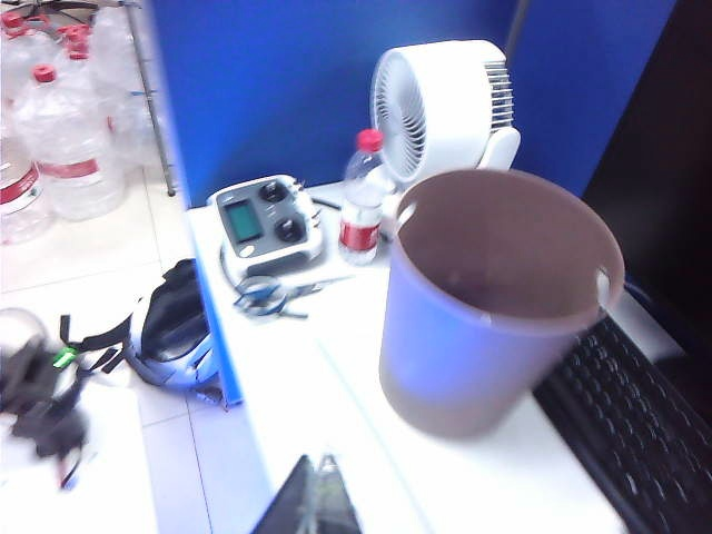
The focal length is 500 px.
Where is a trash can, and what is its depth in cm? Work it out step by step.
Location: (501, 255)
Opposite edges: (490, 427), (517, 171)
Apparent span = sqrt((517 - 490)**2 + (427 - 171)**2) = 257 px
True span ~ 27.6 cm
Distance = focal length * true span / apparent span = 500 * 27.6 / 257 = 53.7 cm
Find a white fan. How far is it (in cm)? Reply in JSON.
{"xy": [441, 95], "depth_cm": 68.9}
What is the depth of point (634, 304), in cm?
74.4
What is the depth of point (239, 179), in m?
0.889
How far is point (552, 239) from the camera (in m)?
0.524
